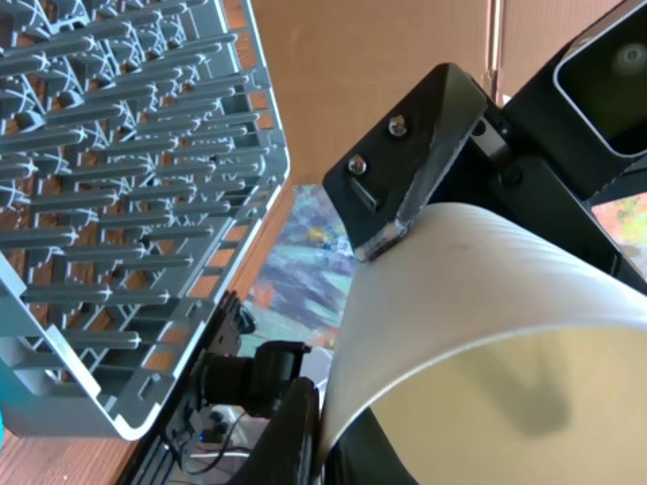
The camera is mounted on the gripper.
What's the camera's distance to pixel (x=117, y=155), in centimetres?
It's about 44.5 centimetres away.
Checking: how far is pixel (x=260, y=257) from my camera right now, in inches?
Pixel (x=260, y=257) sits about 33.3 inches away.
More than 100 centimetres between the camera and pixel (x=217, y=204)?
no
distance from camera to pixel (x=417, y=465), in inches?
About 4.4 inches.
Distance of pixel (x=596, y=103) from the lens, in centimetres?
Its depth is about 14.6 centimetres.
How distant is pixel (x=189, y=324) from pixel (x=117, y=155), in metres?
Looks like 0.186 metres.
